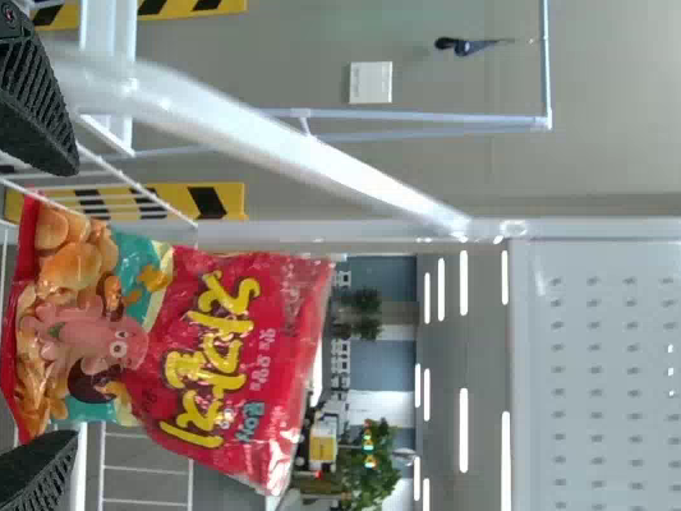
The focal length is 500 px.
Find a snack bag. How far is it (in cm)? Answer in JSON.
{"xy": [184, 344], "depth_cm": 32.9}
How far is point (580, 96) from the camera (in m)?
1.33
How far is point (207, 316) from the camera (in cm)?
33.7
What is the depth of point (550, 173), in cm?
132.0
